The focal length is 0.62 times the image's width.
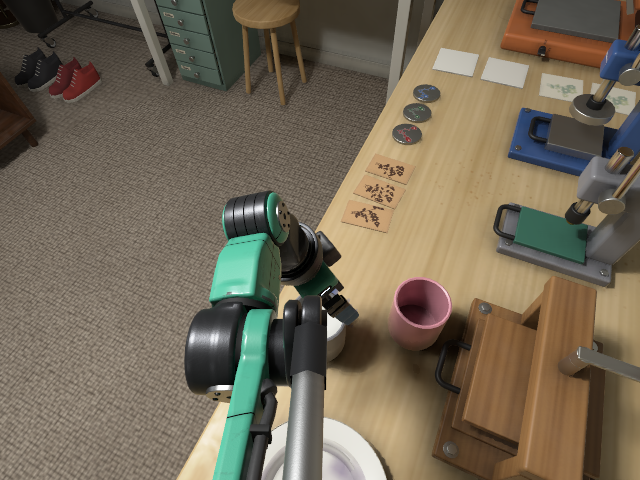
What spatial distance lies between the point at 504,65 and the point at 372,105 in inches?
51.37

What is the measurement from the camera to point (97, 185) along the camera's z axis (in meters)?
1.90

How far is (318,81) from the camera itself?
231.1 centimetres

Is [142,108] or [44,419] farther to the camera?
[142,108]

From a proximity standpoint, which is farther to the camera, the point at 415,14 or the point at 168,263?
the point at 415,14

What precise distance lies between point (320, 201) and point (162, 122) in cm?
100.4

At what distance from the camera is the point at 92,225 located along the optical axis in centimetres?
176.3

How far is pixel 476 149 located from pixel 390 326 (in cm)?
41.8

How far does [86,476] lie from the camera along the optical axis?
4.000 feet

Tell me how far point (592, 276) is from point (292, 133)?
167.6cm

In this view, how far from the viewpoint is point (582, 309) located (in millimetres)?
451

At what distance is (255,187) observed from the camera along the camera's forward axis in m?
1.86

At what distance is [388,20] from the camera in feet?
6.76

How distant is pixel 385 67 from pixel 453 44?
4.482 ft

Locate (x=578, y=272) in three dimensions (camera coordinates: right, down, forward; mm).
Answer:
(381, 48, 600)

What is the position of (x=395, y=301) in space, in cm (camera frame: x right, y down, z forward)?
(9.5, 7.7, 51.0)

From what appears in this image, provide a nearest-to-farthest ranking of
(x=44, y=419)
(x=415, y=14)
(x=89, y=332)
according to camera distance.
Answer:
1. (x=44, y=419)
2. (x=89, y=332)
3. (x=415, y=14)

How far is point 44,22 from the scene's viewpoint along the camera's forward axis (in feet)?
8.75

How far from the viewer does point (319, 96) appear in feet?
7.33

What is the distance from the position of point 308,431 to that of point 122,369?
4.789ft

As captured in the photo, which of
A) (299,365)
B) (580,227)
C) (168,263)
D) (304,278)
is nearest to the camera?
(299,365)

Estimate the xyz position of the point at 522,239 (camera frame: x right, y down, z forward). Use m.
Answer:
(0.310, -0.001, 0.622)

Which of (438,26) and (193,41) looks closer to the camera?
(438,26)
